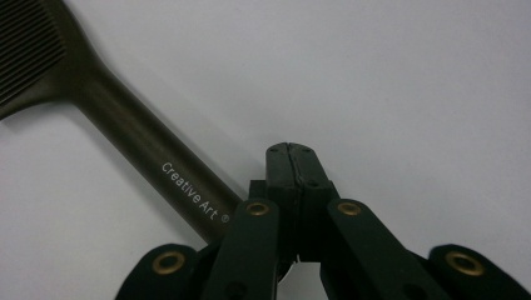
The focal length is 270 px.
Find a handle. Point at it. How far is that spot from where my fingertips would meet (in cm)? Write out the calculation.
Where the fingertips would meet: at (286, 165), depth ≈ 11.2 cm
Handle: at (168, 165), depth ≈ 8.4 cm
Forward = object depth − fingertip depth = 8.4 − 11.2 = -2.8 cm
Right of the fingertips ≈ -3.9 cm
Down from the fingertips ≈ -0.2 cm
Distance = √(forward² + right² + down²) = √((-2.8)² + (-3.9)² + (-0.2)²) = 4.8 cm
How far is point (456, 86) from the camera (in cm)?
15.6
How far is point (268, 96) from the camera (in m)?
0.132
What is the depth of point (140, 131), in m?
0.088
